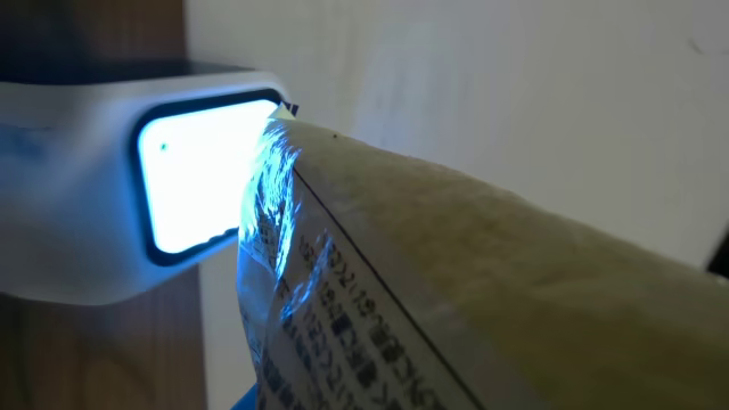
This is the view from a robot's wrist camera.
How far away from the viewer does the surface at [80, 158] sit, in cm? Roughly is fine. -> around 12cm
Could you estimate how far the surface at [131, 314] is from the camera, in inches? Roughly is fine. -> around 10in
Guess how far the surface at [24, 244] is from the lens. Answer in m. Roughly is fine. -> around 0.14m
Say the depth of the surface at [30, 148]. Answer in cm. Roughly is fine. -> around 12cm
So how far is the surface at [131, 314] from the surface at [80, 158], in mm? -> around 163mm
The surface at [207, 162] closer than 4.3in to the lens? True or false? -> false
